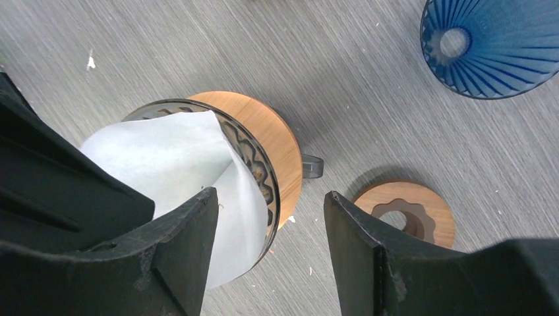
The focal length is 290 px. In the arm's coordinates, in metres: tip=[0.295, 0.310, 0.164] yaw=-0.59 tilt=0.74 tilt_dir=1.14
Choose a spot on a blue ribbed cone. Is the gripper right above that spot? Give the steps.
Blue ribbed cone: pixel (505, 62)
Where the gripper would land: (270, 195)
Offset right in the image ≈ 0.159 m
Offset up in the image ≈ 0.081 m
Image right, in the arm's axes = (cos(yaw), sin(yaw)) = (cos(-0.59), sin(-0.59)) = (0.831, -0.556)
Image up, in the arm's axes = (-sin(yaw), cos(yaw)) = (0.556, 0.831)
Move = offset right × image right + offset up × image up = 0.159 × (0.831, -0.556) + 0.081 × (0.556, 0.831) = (0.177, -0.021) m
Goal = tip + move = (0.295, 0.310) + (0.177, -0.021) = (0.472, 0.289) m
Distance to move = √(0.177² + (-0.021)²) = 0.178 m
Lined up (within 0.02 m)? 0.178 ≥ 0.02, so no
